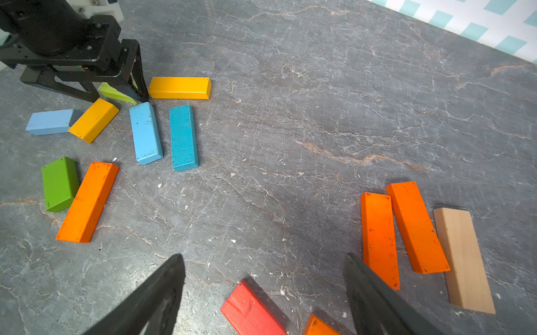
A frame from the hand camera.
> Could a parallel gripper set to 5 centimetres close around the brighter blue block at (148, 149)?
yep
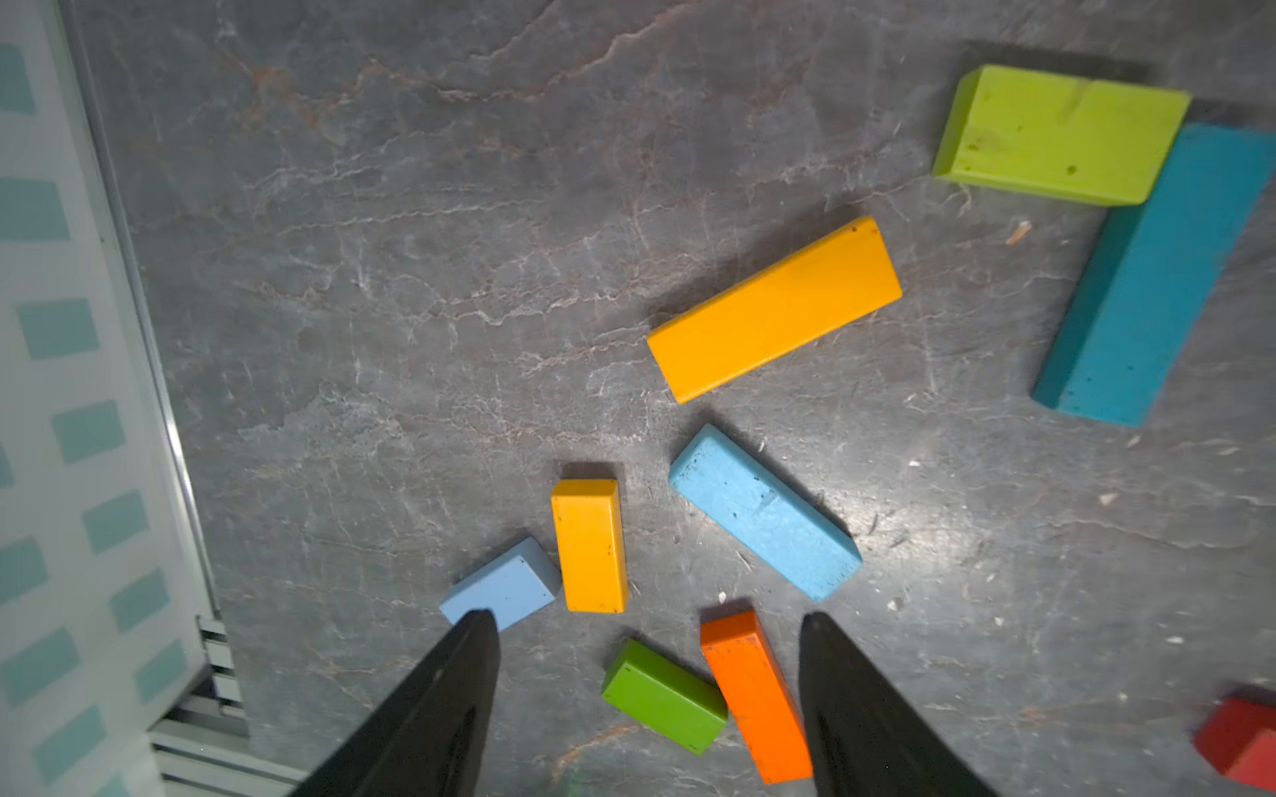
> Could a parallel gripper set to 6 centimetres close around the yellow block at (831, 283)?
yep
